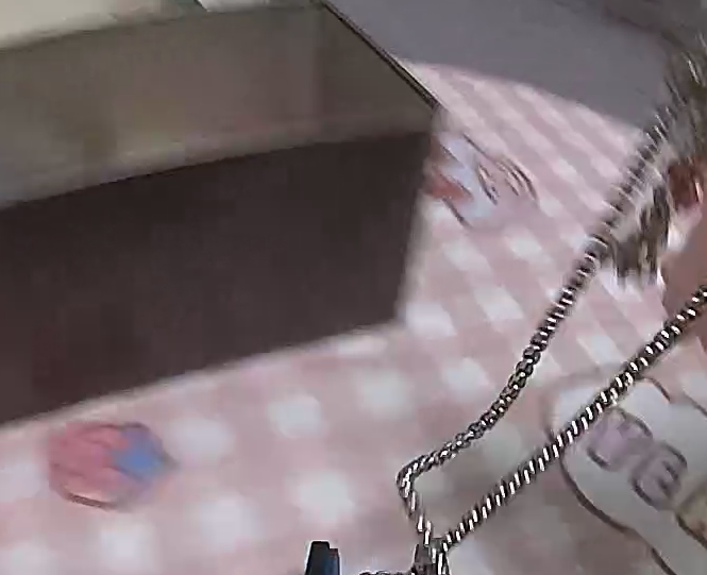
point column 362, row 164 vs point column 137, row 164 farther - point column 362, row 164
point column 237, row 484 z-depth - 14.7 cm
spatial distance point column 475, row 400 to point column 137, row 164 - 10.5 cm
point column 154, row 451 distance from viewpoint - 15.1 cm
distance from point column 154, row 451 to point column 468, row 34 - 89.8 cm
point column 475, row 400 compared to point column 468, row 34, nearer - point column 475, row 400
